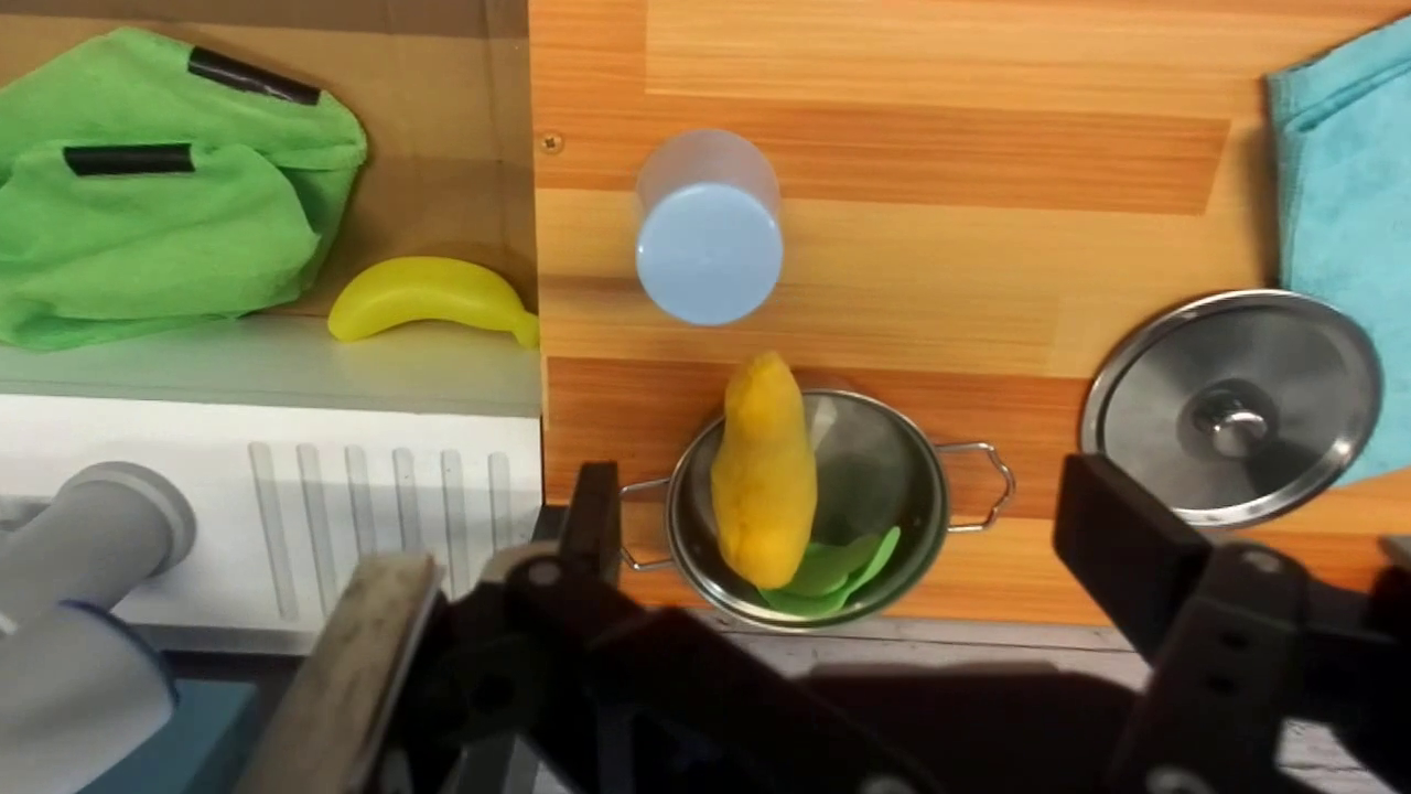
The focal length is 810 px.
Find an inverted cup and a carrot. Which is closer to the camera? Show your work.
Inverted cup: at (709, 253), depth ≈ 20.9 cm
Carrot: at (764, 474), depth ≈ 24.2 cm
Depths: 20.9 < 24.2
Answer: inverted cup
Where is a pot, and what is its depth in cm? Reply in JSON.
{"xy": [871, 463], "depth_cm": 29.0}
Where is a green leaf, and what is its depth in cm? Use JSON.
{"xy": [832, 579], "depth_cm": 28.0}
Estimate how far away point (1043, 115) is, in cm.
25.8
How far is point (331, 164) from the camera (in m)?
0.345
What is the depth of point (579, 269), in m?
0.281
